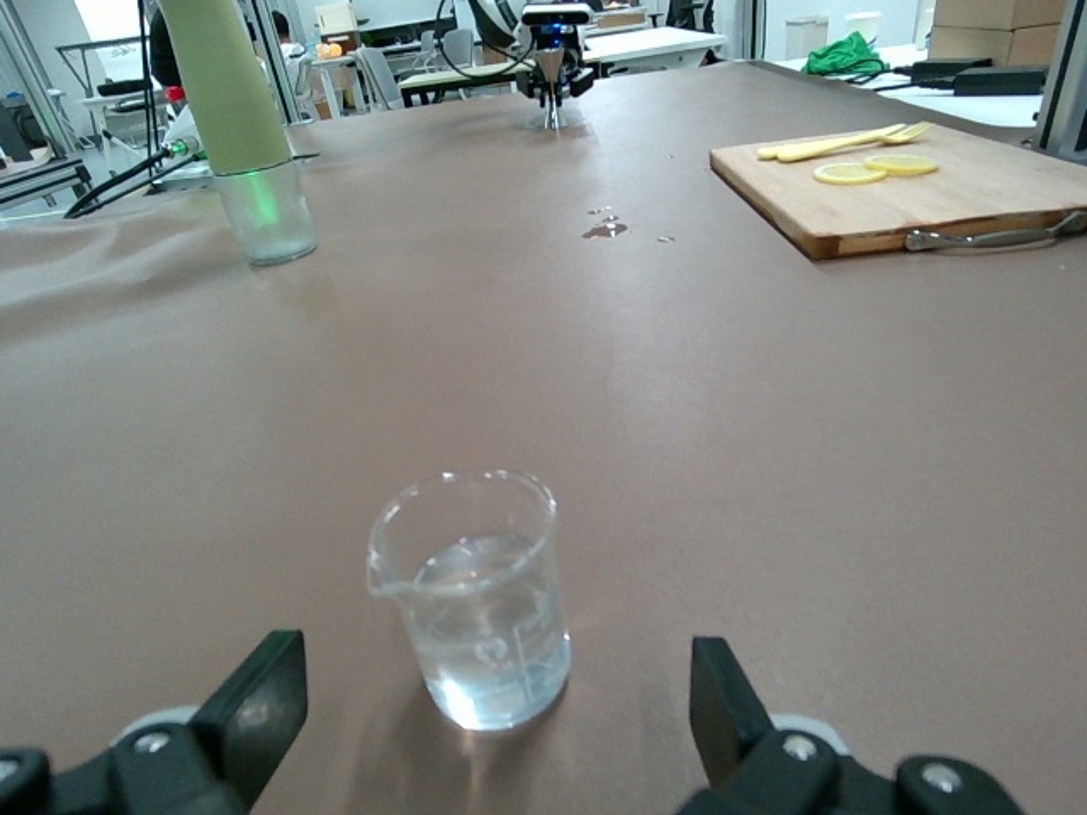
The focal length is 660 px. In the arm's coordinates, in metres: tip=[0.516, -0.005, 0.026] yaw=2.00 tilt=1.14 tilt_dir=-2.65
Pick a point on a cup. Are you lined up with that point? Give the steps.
Cup: at (471, 598)
Spot straight below the gripper: (504, 649)
Error right in the image ≈ -0.005 m
Error up in the image ≈ 0.001 m
Image right, in the arm's axes = (cos(yaw), sin(yaw)) = (cos(2.00), sin(2.00)) = (-0.416, 0.909)
Image up, in the arm's axes = (-sin(yaw), cos(yaw)) = (-0.909, -0.416)
Move = error right × image right + error up × image up = -0.005 × (-0.416, 0.909) + 0.001 × (-0.909, -0.416) = (0.001, -0.005) m
Target = tip + move = (0.516, -0.005) + (0.001, -0.005) = (0.517, -0.010) m
Length of the move = √(0.001² + (-0.005)²) = 0.005 m
Lined up (within 0.02 m)? 0.005 < 0.02, so yes
